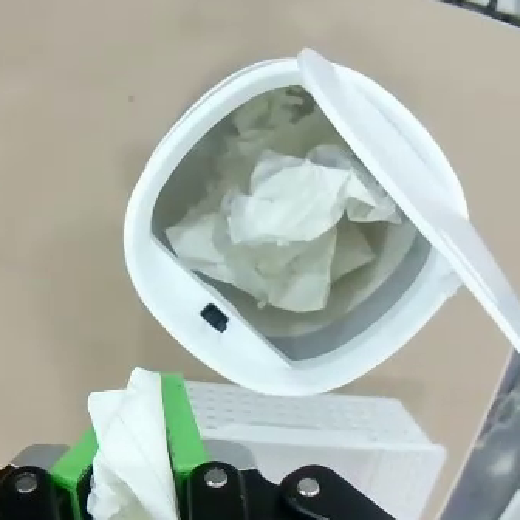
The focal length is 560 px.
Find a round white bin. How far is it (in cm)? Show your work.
Position in the image: (270, 350)
Opposite edges: (168, 330), (460, 184)
Span in the image = √((460 - 168)² + (330 - 184)²) = 326 px
Actual span ≈ 13.2 cm
Distance from the camera = focal length · actual span / span in the image = 560 · 13.2 / 326 = 22.7 cm
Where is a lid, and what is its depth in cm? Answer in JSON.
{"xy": [396, 180], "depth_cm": 11.3}
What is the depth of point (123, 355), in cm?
39.0
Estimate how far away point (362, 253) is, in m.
0.283
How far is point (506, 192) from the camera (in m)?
0.342
